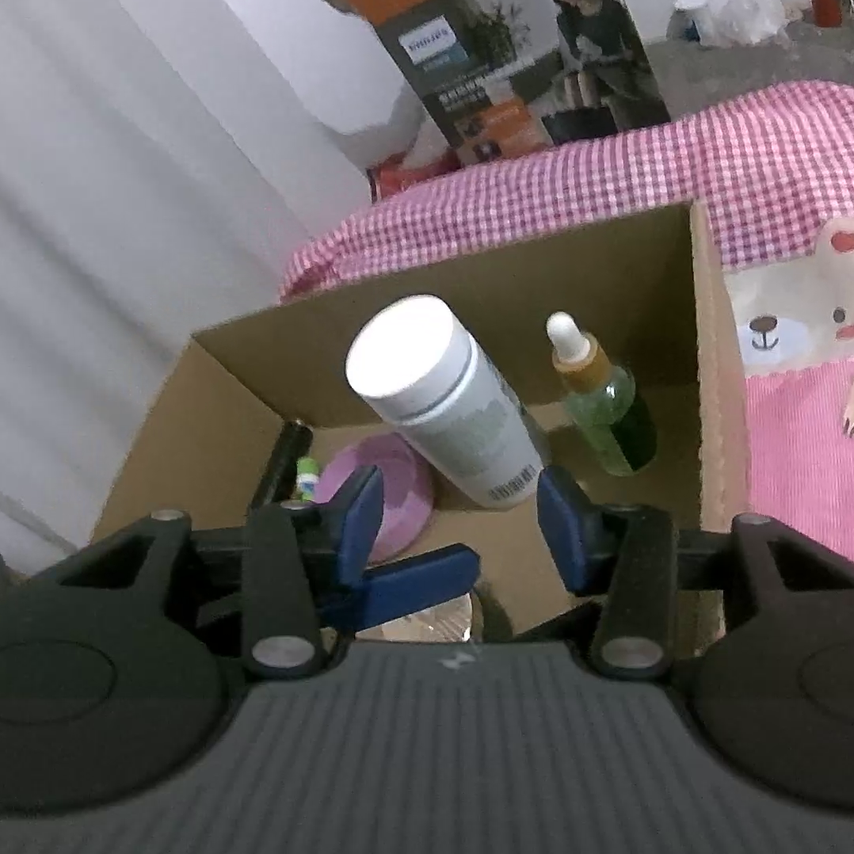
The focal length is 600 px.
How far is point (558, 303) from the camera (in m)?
0.266
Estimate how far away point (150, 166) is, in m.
1.226
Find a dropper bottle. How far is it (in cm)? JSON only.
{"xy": [600, 403], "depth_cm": 24.6}
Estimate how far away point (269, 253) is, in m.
1.454
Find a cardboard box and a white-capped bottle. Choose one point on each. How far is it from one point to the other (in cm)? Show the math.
Cardboard box: at (715, 364), depth: about 16.7 cm
White-capped bottle: at (442, 403), depth: about 24.9 cm
Gap across the image: about 8.6 cm
Depth gap = 24.9 - 16.7 = 8.2 cm
Distance = sqrt(gap across the image^2 + depth gap^2) = sqrt(8.6^2 + 8.2^2) = 11.9 cm
